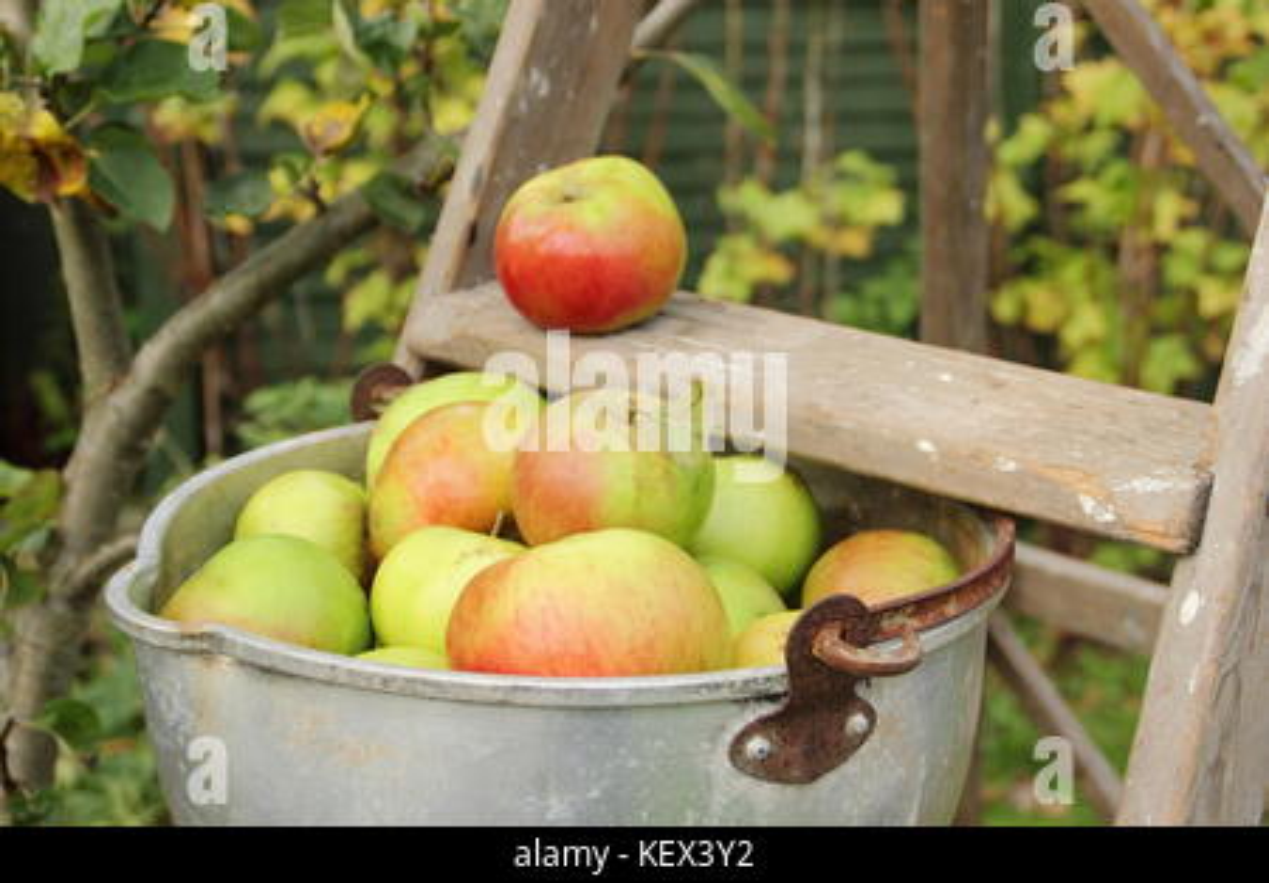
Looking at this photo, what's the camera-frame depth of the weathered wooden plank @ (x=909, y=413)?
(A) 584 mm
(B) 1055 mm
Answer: B
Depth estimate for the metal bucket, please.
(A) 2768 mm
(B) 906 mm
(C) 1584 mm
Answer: B
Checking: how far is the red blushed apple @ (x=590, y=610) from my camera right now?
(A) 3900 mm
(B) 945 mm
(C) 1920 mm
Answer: B
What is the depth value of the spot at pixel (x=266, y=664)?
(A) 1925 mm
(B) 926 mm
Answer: B
